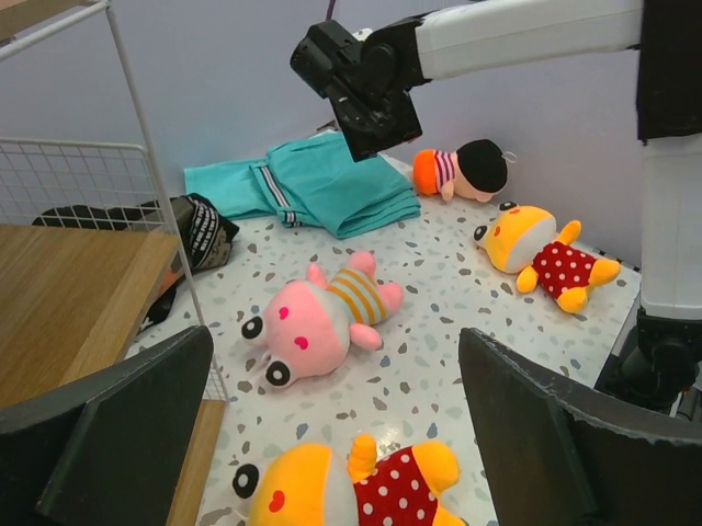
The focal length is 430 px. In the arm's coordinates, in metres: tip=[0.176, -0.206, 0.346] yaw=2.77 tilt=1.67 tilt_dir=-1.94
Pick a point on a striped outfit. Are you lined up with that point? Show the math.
Striped outfit: pixel (357, 290)
Where the gripper would land if lowered straight down: below the image
Gap right in the image ≈ 0.024 m
Gap up in the image ≈ 0.282 m
Image right, in the arm's axes = (cos(yaw), sin(yaw)) = (cos(2.77), sin(2.77)) = (-0.932, 0.363)
Image up, in the arm's axes = (-sin(yaw), cos(yaw)) = (-0.363, -0.932)
Move = gap right · image right + gap up · image up = 0.024 · (-0.932, 0.363) + 0.282 · (-0.363, -0.932) = (-0.125, -0.254) m
Target = tip + move = (0.176, -0.206) + (-0.125, -0.254) = (0.051, -0.460) m
Length of the move = √((-0.125)² + (-0.254)²) = 0.283 m
Lined up (within 0.02 m)? 0.283 ≥ 0.02, so no
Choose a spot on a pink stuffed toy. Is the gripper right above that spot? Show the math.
Pink stuffed toy: pixel (313, 320)
Where the gripper would land if lowered straight down: below the image
Gap right in the image ≈ -0.026 m
Gap up in the image ≈ 0.218 m
Image right, in the arm's axes = (cos(yaw), sin(yaw)) = (cos(2.77), sin(2.77)) = (-0.932, 0.363)
Image up, in the arm's axes = (-sin(yaw), cos(yaw)) = (-0.363, -0.932)
Move = gap right · image right + gap up · image up = -0.026 · (-0.932, 0.363) + 0.218 · (-0.363, -0.932) = (-0.055, -0.213) m
Target = tip + move = (0.176, -0.206) + (-0.055, -0.213) = (0.121, -0.419) m
Length of the move = √((-0.055)² + (-0.213)²) = 0.220 m
Lined up (within 0.02 m)? 0.220 ≥ 0.02, so no
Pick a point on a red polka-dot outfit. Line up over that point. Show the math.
Red polka-dot outfit: pixel (396, 495)
Where the gripper would land if lowered straight down: below the image
Gap right in the image ≈ 0.057 m
Gap up in the image ≈ 0.041 m
Image right, in the arm's axes = (cos(yaw), sin(yaw)) = (cos(2.77), sin(2.77)) = (-0.932, 0.363)
Image up, in the arm's axes = (-sin(yaw), cos(yaw)) = (-0.363, -0.932)
Move = gap right · image right + gap up · image up = 0.057 · (-0.932, 0.363) + 0.041 · (-0.363, -0.932) = (-0.068, -0.018) m
Target = tip + move = (0.176, -0.206) + (-0.068, -0.018) = (0.108, -0.224) m
Length of the move = √((-0.068)² + (-0.018)²) = 0.070 m
Lined up before moving (within 0.02 m)? 0.070 ≥ 0.02, so no
